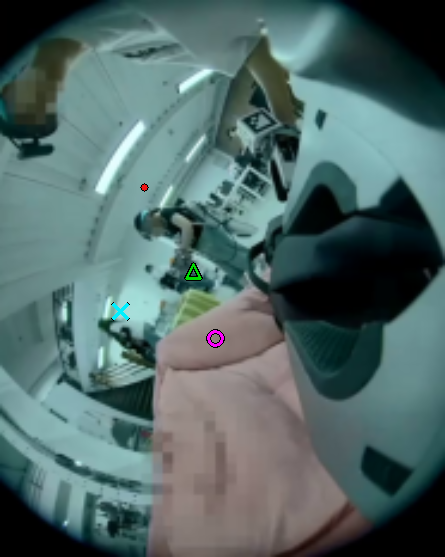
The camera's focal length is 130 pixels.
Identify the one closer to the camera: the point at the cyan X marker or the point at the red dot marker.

point at the red dot marker

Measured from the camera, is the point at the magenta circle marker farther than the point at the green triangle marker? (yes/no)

No.

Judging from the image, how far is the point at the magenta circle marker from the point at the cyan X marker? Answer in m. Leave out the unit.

4.48

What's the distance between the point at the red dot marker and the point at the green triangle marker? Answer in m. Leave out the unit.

2.65

